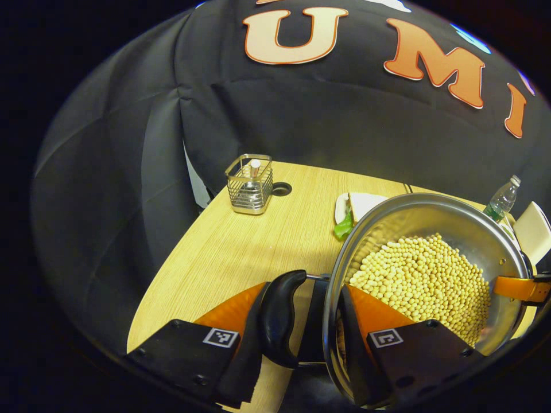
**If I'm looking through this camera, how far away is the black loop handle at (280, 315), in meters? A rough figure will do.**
Looks like 0.11 meters.

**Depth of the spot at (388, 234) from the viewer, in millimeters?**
Somewhere near 192 millimeters.

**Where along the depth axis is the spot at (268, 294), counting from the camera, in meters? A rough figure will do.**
That's 0.13 meters.

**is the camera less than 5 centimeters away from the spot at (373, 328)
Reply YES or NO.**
NO

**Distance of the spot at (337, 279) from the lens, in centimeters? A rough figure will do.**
It's 13 centimeters away.

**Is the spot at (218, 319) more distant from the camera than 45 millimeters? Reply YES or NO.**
YES

